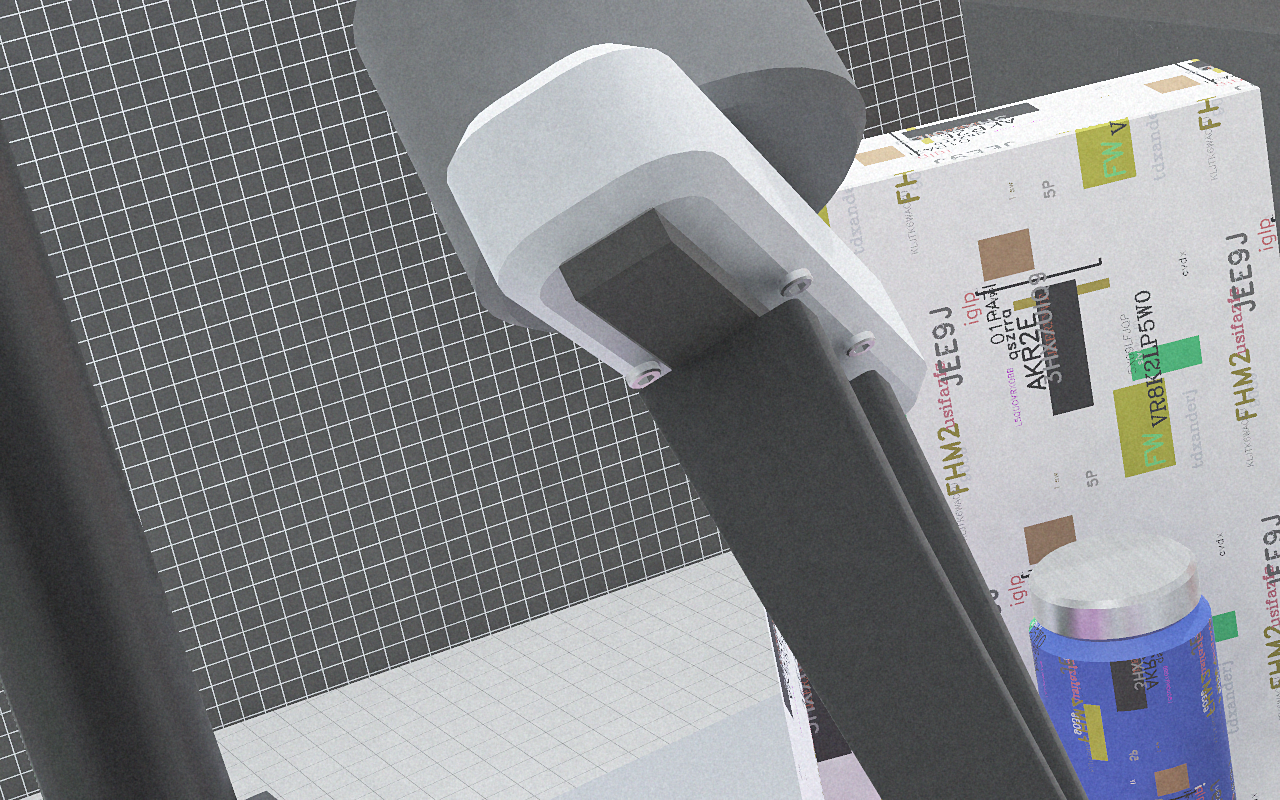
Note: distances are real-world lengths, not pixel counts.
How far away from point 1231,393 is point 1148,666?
0.412 ft

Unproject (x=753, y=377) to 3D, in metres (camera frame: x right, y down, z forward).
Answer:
(0.015, -0.003, 0.333)

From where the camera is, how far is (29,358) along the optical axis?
712 mm

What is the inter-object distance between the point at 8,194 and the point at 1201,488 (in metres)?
0.43

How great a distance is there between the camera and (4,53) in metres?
2.82

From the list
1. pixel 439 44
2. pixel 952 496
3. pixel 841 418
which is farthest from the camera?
pixel 952 496

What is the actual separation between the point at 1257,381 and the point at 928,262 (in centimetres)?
13.3

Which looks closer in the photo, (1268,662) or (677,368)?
(677,368)

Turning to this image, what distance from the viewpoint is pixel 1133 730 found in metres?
0.82

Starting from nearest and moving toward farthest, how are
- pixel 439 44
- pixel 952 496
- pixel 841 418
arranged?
pixel 841 418 < pixel 439 44 < pixel 952 496

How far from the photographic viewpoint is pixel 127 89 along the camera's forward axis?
2.88m

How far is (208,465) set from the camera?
3032 millimetres

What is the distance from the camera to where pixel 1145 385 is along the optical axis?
0.89 m

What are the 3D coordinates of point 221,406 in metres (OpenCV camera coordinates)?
(-0.504, 0.008, 3.019)

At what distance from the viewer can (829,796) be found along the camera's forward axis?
913mm

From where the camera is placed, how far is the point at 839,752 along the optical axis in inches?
35.76

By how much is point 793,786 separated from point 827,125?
721 millimetres

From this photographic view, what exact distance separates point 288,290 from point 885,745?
8.968 feet

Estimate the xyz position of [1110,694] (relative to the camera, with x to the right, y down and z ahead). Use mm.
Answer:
(154, 96, 821)

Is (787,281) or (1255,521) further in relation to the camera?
(1255,521)

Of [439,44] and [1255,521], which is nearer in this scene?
[439,44]

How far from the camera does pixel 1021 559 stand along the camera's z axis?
898 mm

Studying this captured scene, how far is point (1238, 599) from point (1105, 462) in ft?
0.26
